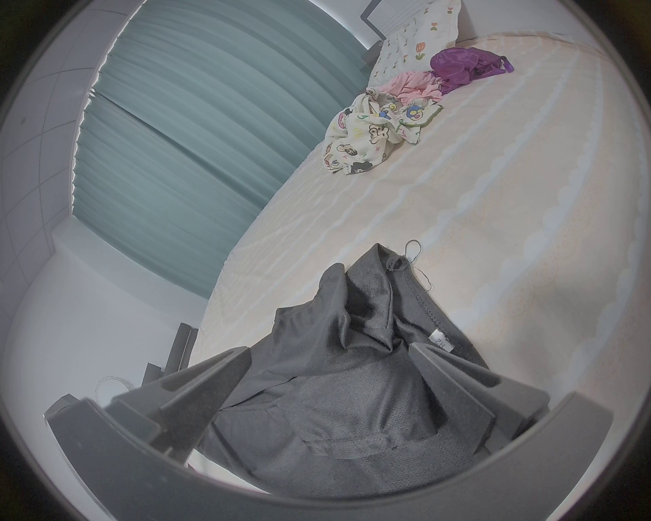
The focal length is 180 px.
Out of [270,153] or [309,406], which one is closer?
[309,406]

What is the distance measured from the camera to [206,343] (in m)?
0.611

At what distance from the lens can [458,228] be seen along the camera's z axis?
13.3 cm

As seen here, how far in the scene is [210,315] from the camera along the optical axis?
79.7cm

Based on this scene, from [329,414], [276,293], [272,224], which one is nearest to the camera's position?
[329,414]

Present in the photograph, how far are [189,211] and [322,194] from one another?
1734 millimetres

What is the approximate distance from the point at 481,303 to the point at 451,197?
111 millimetres

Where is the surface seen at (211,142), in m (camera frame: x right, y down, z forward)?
(-0.939, -0.973, 1.128)

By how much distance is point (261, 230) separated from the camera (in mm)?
812

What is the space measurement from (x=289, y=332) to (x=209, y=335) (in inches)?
25.56

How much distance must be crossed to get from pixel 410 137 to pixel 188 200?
189.5 cm

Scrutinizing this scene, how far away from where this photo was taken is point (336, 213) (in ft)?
1.028

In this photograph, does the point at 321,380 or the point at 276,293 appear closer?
the point at 321,380

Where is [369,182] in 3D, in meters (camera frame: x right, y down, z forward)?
(0.077, -0.135, 0.284)

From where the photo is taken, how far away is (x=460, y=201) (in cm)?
14.1

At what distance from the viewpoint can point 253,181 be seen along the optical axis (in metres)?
1.410

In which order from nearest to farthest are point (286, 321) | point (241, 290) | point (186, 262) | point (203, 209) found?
point (286, 321)
point (241, 290)
point (203, 209)
point (186, 262)

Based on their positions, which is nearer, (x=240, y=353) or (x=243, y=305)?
(x=240, y=353)

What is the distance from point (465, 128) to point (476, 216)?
167 millimetres

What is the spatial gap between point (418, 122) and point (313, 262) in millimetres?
320

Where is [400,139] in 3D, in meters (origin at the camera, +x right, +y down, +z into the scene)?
(0.135, -0.218, 0.263)

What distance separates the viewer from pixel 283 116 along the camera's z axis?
3.683 ft

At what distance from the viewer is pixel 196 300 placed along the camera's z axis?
2.132 meters
